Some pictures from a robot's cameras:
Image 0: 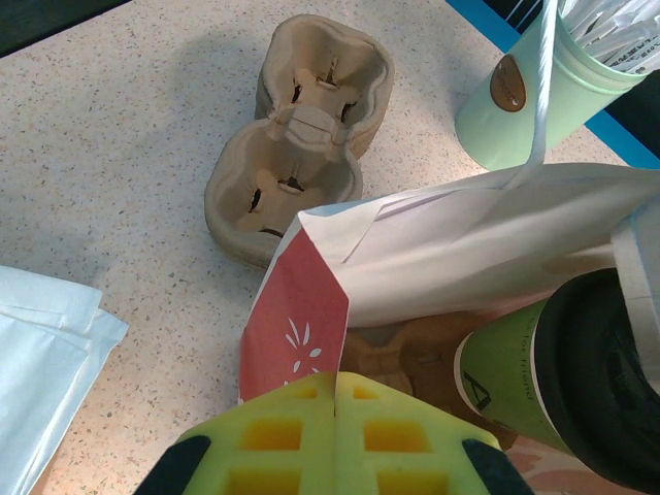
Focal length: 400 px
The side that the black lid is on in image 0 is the right.
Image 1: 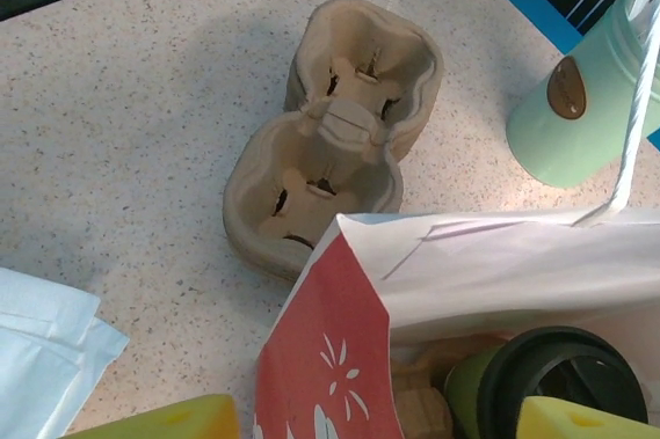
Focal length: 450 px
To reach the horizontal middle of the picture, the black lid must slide left.
